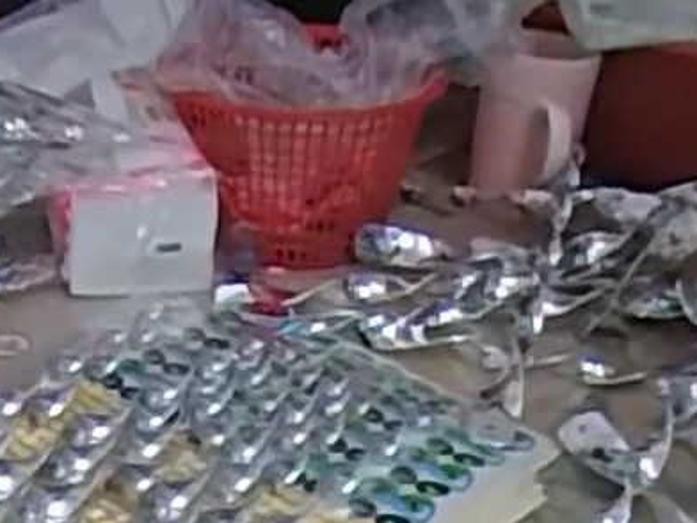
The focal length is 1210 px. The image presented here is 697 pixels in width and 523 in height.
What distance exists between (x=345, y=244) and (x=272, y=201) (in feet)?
0.210

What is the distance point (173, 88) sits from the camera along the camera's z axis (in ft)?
2.530

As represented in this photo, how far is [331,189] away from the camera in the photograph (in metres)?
0.816

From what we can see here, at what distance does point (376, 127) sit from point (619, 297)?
0.607 feet

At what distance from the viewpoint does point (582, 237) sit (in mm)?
818

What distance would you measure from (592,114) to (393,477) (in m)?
0.434

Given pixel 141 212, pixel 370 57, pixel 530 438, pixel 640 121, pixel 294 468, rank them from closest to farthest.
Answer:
pixel 294 468 < pixel 530 438 < pixel 141 212 < pixel 370 57 < pixel 640 121

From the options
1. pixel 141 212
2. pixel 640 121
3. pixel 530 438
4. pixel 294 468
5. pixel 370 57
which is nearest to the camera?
pixel 294 468

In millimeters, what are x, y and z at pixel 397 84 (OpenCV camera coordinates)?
(30, -112, 786)

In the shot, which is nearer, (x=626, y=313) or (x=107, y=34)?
(x=626, y=313)

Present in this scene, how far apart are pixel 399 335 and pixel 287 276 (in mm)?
105

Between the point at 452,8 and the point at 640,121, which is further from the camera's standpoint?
the point at 640,121

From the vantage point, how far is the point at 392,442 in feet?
2.022

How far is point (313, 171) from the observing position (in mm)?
781

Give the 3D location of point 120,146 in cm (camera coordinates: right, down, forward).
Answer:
(-14.5, -7.3, 76.0)

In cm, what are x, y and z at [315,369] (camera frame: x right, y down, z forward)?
(-1.8, 6.0, 67.3)

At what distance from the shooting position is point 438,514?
1.868 ft

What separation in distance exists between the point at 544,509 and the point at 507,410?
7.7 cm

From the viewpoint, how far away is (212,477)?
22.45 inches

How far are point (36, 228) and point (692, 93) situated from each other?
465 mm

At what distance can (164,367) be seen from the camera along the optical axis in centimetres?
65.6

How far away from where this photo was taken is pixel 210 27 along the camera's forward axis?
75.9 cm
